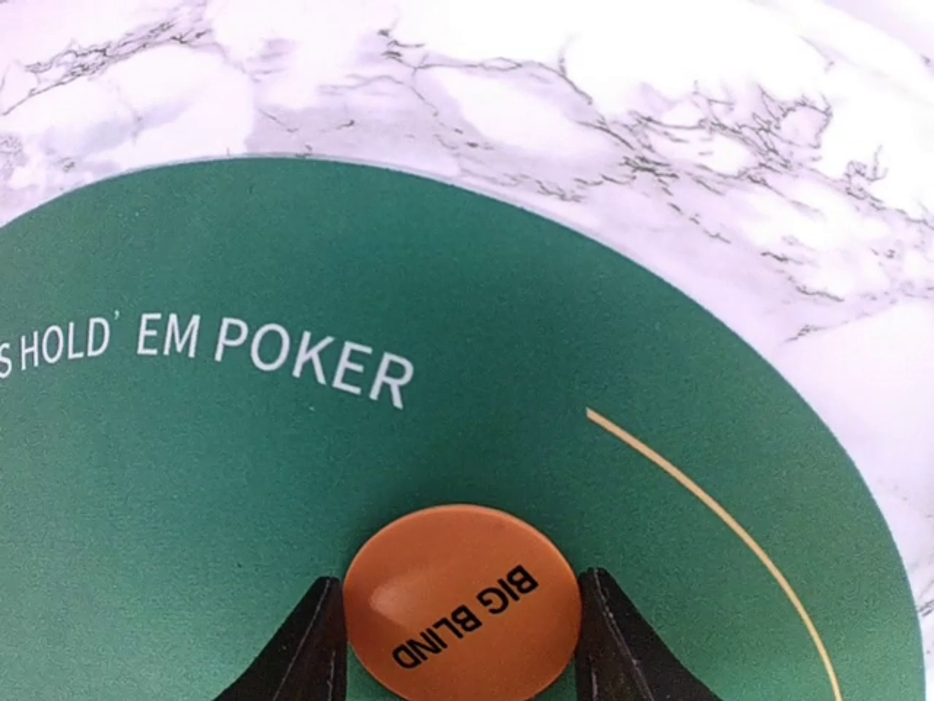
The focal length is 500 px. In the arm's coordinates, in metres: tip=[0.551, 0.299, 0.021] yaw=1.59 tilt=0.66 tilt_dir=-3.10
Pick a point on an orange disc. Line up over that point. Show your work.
Orange disc: at (461, 599)
Going straight down, the gripper lands at: (460, 601)
Error right in the picture ≈ 0.000 m
Error up in the picture ≈ 0.003 m
Picture right, in the arm's axes = (cos(yaw), sin(yaw)) = (cos(1.59), sin(1.59)) = (-0.019, 1.000)
Picture up, in the arm's axes = (-sin(yaw), cos(yaw)) = (-1.000, -0.019)
Move = error right × picture right + error up × picture up = 0.000 × (-0.019, 1.000) + 0.003 × (-1.000, -0.019) = (-0.003, 0.000) m
New position = tip + move = (0.551, 0.299) + (-0.003, 0.000) = (0.548, 0.299) m
Length of the move = √((-0.003)² + 0.000²) = 0.003 m
Lined up before moving (within 0.02 m)? 0.003 < 0.02, so yes
